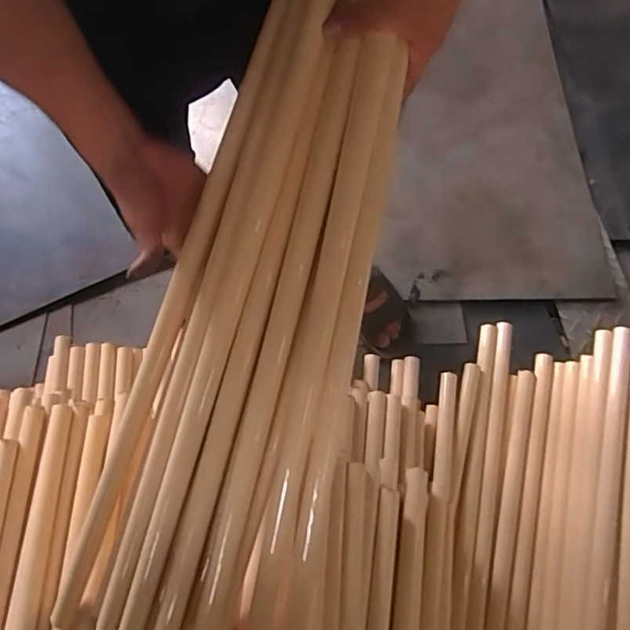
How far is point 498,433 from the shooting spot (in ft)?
3.245

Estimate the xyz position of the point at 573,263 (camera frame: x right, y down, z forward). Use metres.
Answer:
(0.515, -0.110, 1.148)

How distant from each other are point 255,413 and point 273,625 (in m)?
0.246

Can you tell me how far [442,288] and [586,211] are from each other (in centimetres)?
36.3

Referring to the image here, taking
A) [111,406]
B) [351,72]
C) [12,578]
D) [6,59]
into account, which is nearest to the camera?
[6,59]

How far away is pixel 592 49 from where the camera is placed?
1.329 meters

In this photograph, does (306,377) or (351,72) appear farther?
(306,377)

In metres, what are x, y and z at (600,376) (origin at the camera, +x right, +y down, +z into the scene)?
(0.472, 0.097, 0.970)

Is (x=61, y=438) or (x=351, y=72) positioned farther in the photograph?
(x=61, y=438)

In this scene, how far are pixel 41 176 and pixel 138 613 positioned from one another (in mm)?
880

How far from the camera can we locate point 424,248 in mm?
1156

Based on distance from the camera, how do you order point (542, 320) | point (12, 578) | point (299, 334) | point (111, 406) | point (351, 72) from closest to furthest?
point (351, 72)
point (299, 334)
point (12, 578)
point (111, 406)
point (542, 320)

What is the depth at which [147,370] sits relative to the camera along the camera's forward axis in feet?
1.875

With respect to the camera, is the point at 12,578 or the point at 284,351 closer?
the point at 284,351

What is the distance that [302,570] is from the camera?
0.635 m

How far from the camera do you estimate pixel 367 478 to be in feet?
2.610

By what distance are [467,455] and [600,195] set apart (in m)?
0.669

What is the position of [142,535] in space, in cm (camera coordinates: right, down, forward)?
(-18.8, 23.6, 60.2)

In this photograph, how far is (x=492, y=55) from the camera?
52.79 inches

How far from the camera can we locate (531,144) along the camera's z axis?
124.3cm

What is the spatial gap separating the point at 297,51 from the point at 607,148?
1.021 metres

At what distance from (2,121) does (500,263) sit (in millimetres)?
1138

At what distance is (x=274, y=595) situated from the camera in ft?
2.045
